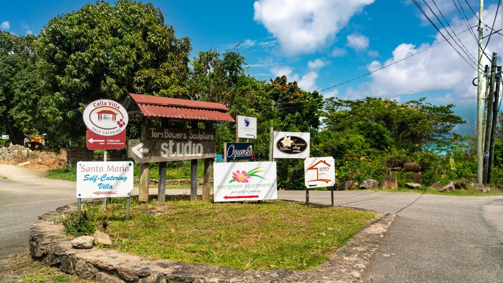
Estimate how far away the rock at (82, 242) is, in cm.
460.5
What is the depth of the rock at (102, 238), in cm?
492.6
